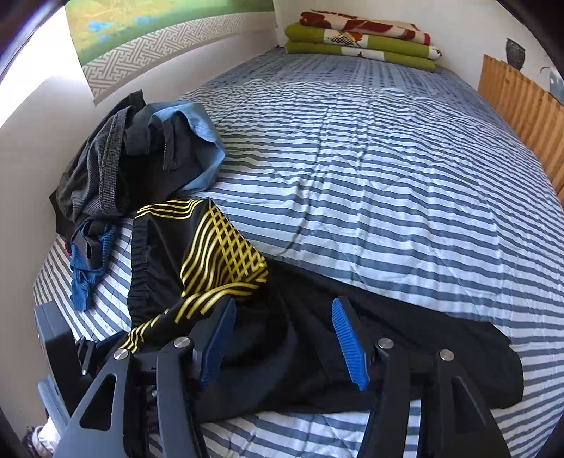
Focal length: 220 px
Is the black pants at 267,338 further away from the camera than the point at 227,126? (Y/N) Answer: N
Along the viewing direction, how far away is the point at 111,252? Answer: Around 28.2 centimetres.
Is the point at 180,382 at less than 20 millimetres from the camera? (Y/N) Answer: N
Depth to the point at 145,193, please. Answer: The point at 145,193 sits about 29.5 centimetres away.
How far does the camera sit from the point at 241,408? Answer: Around 14.8 centimetres.
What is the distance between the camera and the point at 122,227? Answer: Its depth is about 30.5 centimetres.
